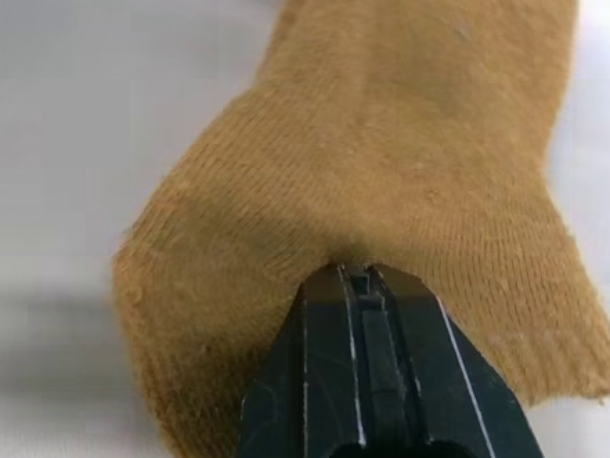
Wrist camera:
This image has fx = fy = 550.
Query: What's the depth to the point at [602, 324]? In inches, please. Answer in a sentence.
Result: In this image, the depth of the point at [602, 324] is roughly 3.9 in.
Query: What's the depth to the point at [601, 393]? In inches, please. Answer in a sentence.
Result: In this image, the depth of the point at [601, 393] is roughly 4.0 in.
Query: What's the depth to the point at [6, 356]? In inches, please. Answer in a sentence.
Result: In this image, the depth of the point at [6, 356] is roughly 3.3 in.
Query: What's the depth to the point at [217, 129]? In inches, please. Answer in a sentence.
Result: In this image, the depth of the point at [217, 129] is roughly 3.8 in.
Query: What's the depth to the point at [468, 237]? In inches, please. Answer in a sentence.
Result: In this image, the depth of the point at [468, 237] is roughly 4.1 in.
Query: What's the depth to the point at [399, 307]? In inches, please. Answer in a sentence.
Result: In this image, the depth of the point at [399, 307] is roughly 2.8 in.
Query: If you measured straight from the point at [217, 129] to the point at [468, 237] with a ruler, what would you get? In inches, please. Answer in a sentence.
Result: The distance from the point at [217, 129] to the point at [468, 237] is 2.0 in.
